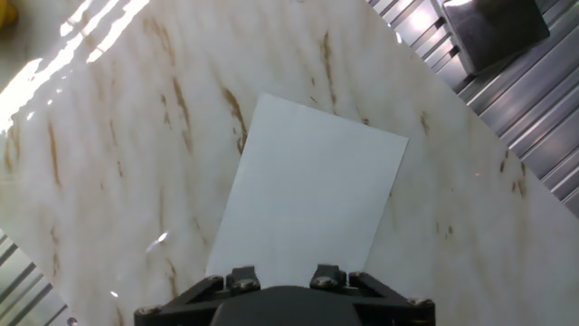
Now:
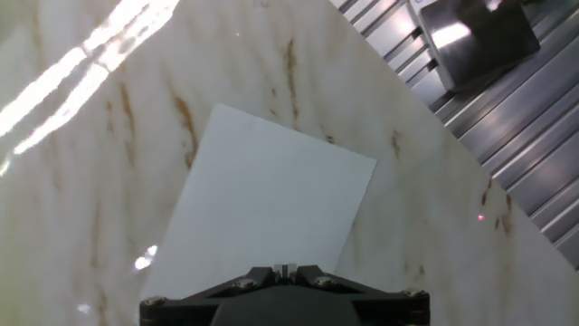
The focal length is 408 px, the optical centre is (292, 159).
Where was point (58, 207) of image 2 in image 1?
[122, 193]
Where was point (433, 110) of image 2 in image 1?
[457, 92]
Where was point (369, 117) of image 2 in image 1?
[400, 100]
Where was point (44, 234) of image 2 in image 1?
[111, 217]
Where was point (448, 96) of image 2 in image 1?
[469, 79]
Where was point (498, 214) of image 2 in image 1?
[514, 179]
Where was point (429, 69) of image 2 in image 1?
[451, 55]
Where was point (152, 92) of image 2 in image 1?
[202, 86]
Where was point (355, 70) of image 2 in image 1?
[386, 58]
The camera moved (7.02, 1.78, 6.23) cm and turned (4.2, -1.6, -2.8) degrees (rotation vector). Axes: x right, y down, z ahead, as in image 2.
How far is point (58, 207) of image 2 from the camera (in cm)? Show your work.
Same point in image 1: (122, 193)
Lens distortion: small
With the camera's turn undone = (122, 193) rotated by (-4.2, 1.6, 2.8) degrees = (132, 215)
Parallax in x = 132 - 58 = 74 px
Pixels from centre = 132 - 292 = -160 px
Depth = (focal length · move right - pixels from centre · move ahead) / parallax = (408 · 7.02 - (-160) · 6.23) / 74 = (2864.16 - (-996.8)) / 74 = 3860.96 / 74 = 52.2 cm
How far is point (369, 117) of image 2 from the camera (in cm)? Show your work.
Same point in image 1: (400, 100)
Lens distortion: small
With the camera's turn undone = (400, 100) rotated by (-4.2, 1.6, 2.8) degrees = (413, 136)
Parallax in x = 413 - 369 = 44 px
Pixels from centre = 413 - 292 = 121 px
Depth = (focal length · move right - pixels from centre · move ahead) / parallax = (408 · 7.02 - 121 · 6.23) / 44 = (2864.16 - 753.83) / 44 = 2110.33 / 44 = 48.0 cm
